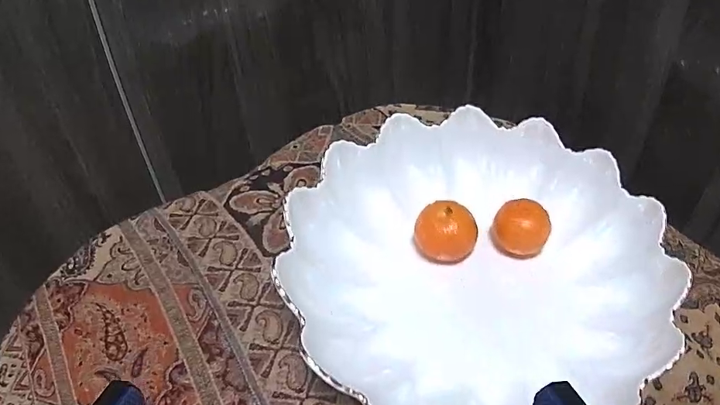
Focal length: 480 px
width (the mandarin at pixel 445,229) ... 4.8 centimetres
